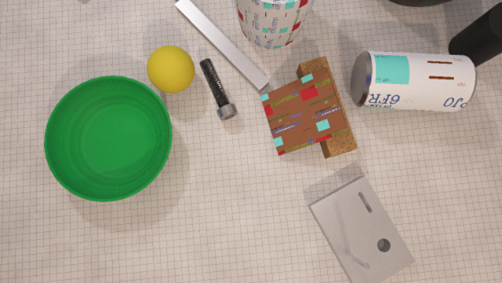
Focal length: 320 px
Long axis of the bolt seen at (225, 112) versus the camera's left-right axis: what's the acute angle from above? 66 deg
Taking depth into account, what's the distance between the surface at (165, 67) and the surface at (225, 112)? 8 centimetres
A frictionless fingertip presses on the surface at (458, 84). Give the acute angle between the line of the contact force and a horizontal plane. 69 deg
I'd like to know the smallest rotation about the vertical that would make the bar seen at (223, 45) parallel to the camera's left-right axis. 46 deg
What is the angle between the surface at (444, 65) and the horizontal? 16 deg
